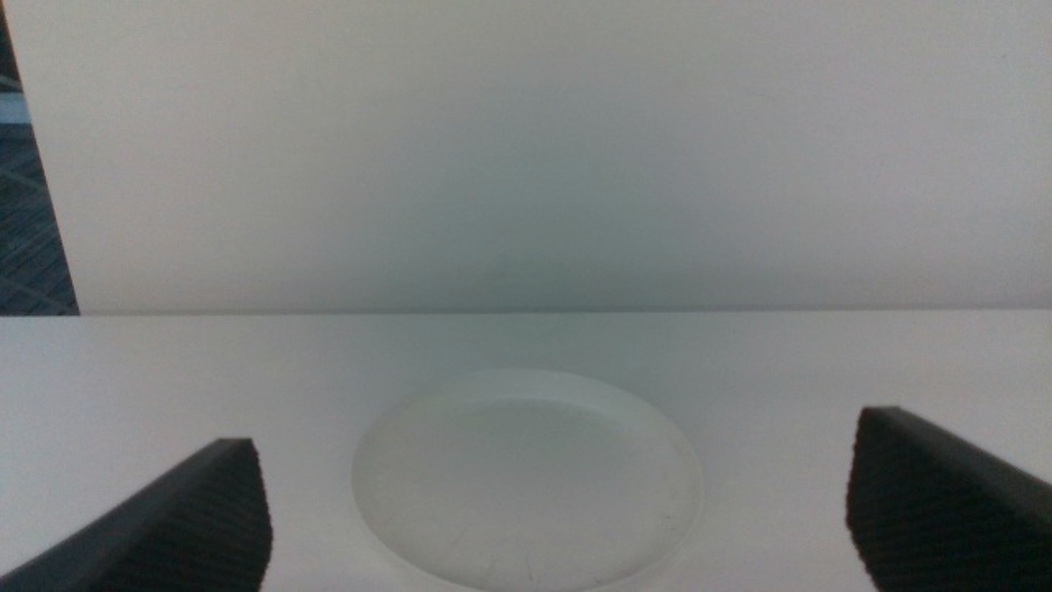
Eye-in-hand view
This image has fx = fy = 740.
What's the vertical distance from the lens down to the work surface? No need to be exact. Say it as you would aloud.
twenty-seven centimetres
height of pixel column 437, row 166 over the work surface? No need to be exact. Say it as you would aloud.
ten centimetres
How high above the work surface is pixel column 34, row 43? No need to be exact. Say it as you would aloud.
nineteen centimetres
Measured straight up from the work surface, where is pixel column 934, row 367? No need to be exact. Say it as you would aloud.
zero centimetres
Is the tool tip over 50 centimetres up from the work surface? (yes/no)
no
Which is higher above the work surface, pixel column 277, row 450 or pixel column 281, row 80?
pixel column 281, row 80
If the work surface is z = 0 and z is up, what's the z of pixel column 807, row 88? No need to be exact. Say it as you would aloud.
seventeen centimetres
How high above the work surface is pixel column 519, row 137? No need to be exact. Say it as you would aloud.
thirteen centimetres
